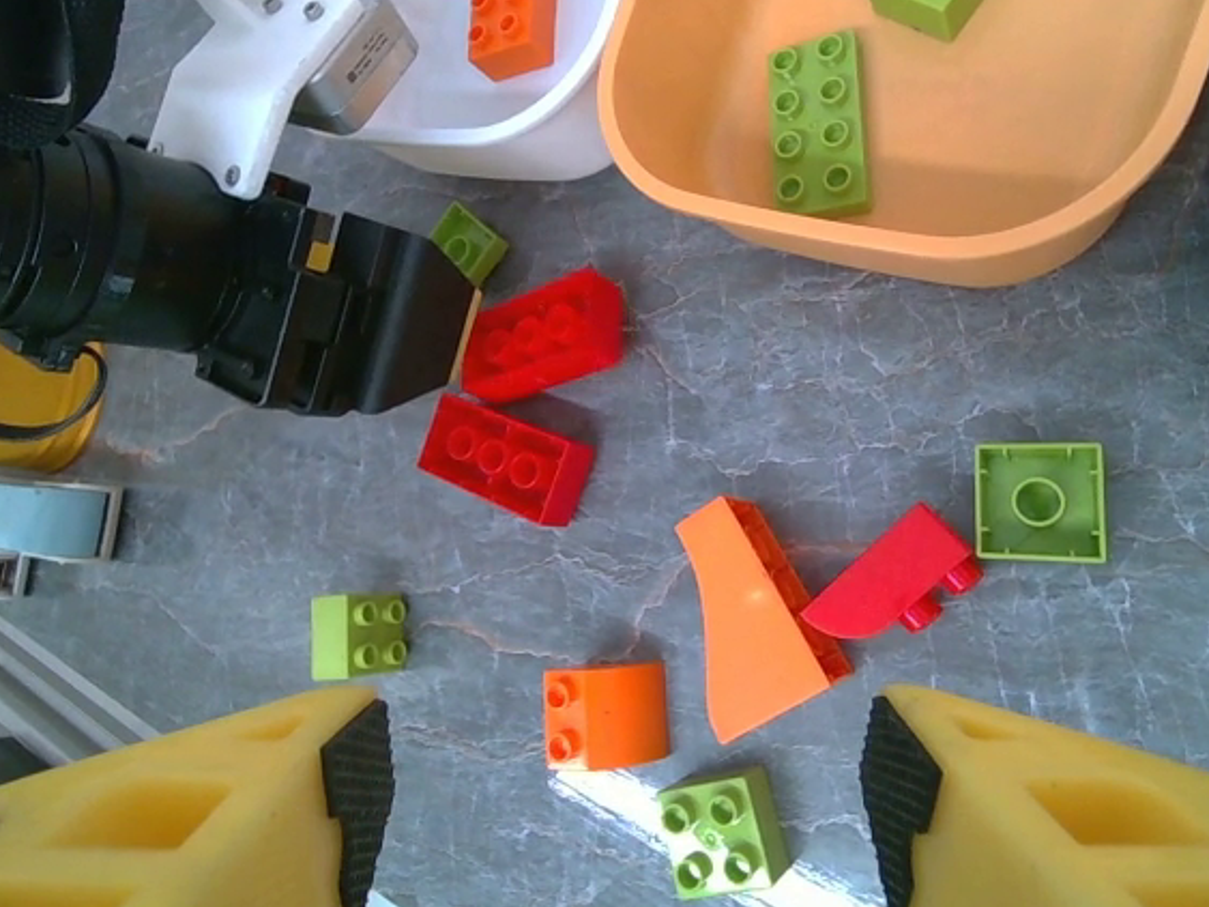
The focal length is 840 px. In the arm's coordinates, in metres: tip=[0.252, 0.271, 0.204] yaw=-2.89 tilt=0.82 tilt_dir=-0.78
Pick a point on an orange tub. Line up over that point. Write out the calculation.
Orange tub: pixel (1016, 134)
Where the gripper would land: (926, 644)
Offset right in the image ≈ 0.041 m
Offset up in the image ≈ 0.157 m
Image right, in the arm's axes = (cos(yaw), sin(yaw)) = (cos(-2.89), sin(-2.89)) = (-0.969, -0.249)
Image up, in the arm's axes = (-sin(yaw), cos(yaw)) = (0.249, -0.969)
Move = offset right × image right + offset up × image up = 0.041 × (-0.969, -0.249) + 0.157 × (0.249, -0.969) = (-0.001, -0.162) m
Goal = tip + move = (0.252, 0.271) + (-0.001, -0.162) = (0.251, 0.109) m
Distance to move = √((-0.001)² + (-0.162)²) = 0.162 m
Already lined up (within 0.02 m)? 0.162 ≥ 0.02, so no
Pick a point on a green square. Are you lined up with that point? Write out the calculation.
Green square: pixel (1040, 491)
Where the gripper would land: (926, 644)
Offset right in the image ≈ 0.037 m
Offset up in the image ≈ 0.042 m
Image right, in the arm's axes = (cos(yaw), sin(yaw)) = (cos(-2.89), sin(-2.89)) = (-0.969, -0.249)
Image up, in the arm's axes = (-sin(yaw), cos(yaw)) = (0.249, -0.969)
Move = offset right × image right + offset up × image up = 0.037 × (-0.969, -0.249) + 0.042 × (0.249, -0.969) = (-0.025, -0.050) m
Goal = tip + move = (0.252, 0.271) + (-0.025, -0.050) = (0.227, 0.221) m
Distance to move = √((-0.025)² + (-0.050)²) = 0.056 m
Lined up (within 0.02 m)? 0.056 ≥ 0.02, so no
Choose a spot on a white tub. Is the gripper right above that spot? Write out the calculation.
White tub: pixel (492, 136)
Where the gripper would land: (926, 644)
Offset right in the image ≈ -0.114 m
Offset up in the image ≈ 0.167 m
Image right, in the arm's axes = (cos(yaw), sin(yaw)) = (cos(-2.89), sin(-2.89)) = (-0.969, -0.249)
Image up, in the arm's axes = (-sin(yaw), cos(yaw)) = (0.249, -0.969)
Move = offset right × image right + offset up × image up = -0.114 × (-0.969, -0.249) + 0.167 × (0.249, -0.969) = (0.152, -0.133) m
Goal = tip + move = (0.252, 0.271) + (0.152, -0.133) = (0.404, 0.138) m
Distance to move = √(0.152² + (-0.133)²) = 0.202 m
Lined up (within 0.02 m)? 0.202 ≥ 0.02, so no
